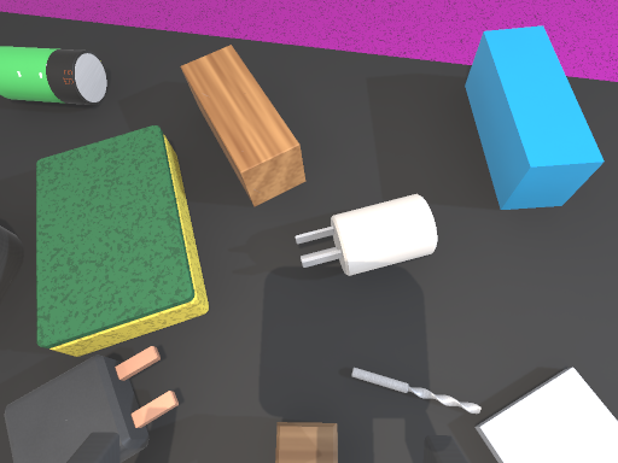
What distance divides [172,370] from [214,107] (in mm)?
135

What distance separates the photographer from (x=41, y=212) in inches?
7.87

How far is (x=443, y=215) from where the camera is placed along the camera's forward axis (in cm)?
21.2

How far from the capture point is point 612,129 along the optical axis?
228 millimetres

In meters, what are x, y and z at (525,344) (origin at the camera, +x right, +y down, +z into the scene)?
(0.097, 0.051, 0.180)

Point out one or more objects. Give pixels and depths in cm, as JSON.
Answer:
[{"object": "sponge", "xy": [114, 244], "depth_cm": 18.9}, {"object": "block", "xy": [307, 443], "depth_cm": 14.9}, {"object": "charger", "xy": [85, 410], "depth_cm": 16.1}, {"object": "tile", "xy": [554, 426], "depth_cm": 15.9}]

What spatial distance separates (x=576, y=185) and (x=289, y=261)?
14.4 centimetres

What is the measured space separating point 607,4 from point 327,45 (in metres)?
0.98

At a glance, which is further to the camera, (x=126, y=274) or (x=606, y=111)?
(x=606, y=111)

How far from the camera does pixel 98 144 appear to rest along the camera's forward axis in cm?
21.7

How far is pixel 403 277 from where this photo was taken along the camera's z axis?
0.20 m

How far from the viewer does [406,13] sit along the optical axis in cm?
145.8

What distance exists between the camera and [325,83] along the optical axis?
0.26 m

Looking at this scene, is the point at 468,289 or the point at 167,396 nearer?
the point at 167,396

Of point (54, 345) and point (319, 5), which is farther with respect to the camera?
point (319, 5)

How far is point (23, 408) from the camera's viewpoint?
16.4cm

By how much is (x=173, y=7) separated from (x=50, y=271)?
1.72 m

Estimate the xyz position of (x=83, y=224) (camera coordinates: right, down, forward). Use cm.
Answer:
(-10.9, -0.3, 19.5)
